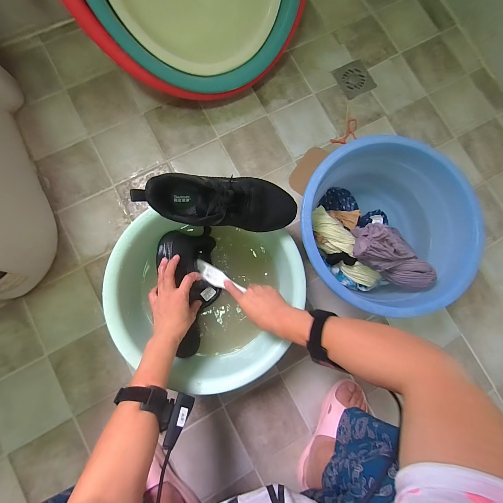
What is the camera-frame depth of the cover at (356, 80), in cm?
73.5
